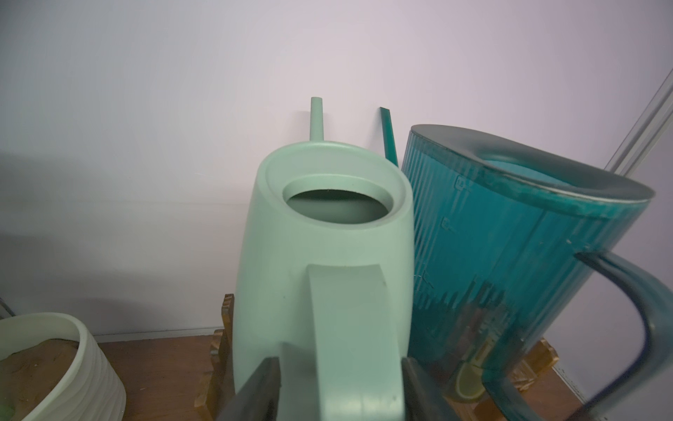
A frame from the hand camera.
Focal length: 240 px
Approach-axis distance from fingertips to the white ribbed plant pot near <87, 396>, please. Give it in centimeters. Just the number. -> 11.5
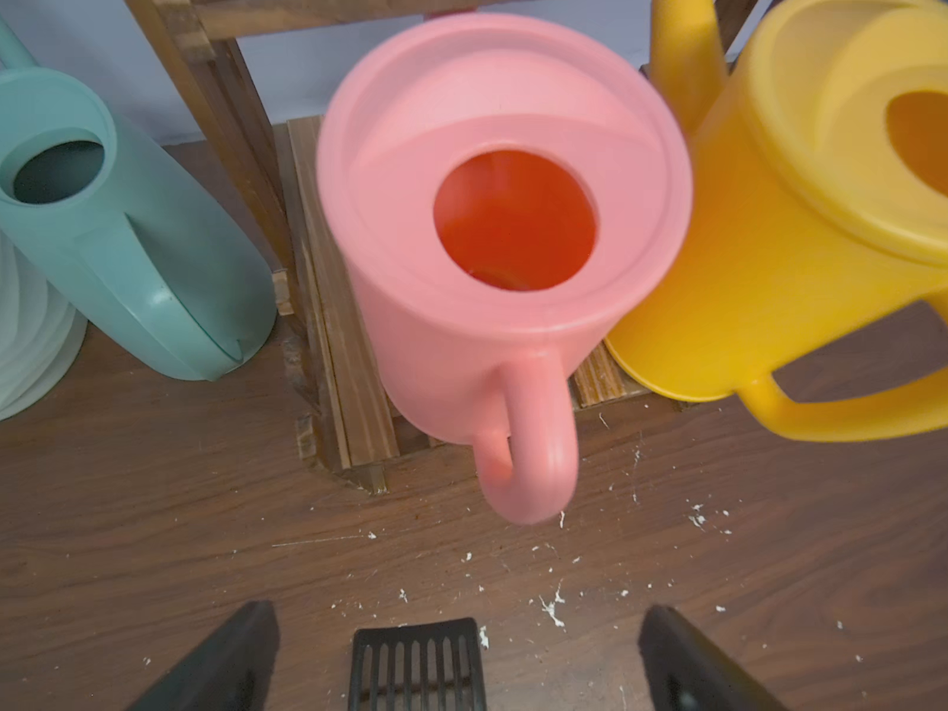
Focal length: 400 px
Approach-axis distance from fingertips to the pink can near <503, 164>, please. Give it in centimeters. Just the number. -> 5.6
